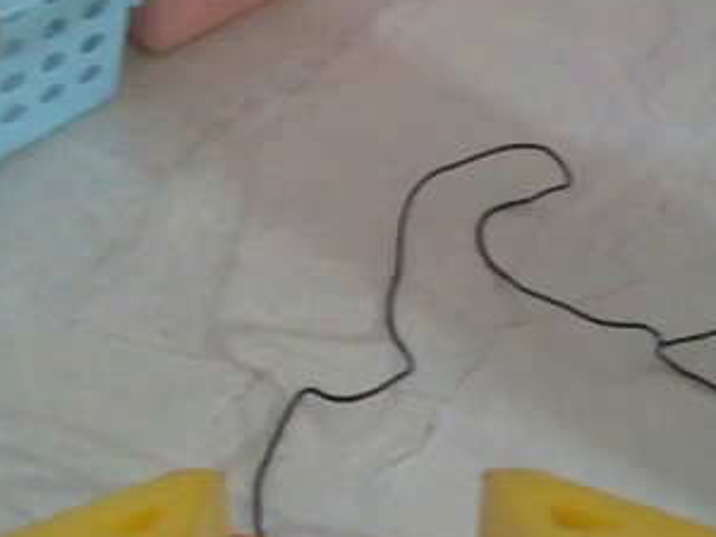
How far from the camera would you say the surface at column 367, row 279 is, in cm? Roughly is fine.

32 cm.

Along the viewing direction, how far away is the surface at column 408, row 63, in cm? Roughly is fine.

37 cm.

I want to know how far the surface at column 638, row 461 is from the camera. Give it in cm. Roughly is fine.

30 cm.

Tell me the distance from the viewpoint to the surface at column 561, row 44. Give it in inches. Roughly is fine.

16 in.

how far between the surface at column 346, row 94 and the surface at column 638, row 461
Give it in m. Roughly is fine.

0.17 m.

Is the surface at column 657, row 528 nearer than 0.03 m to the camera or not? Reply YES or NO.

NO.

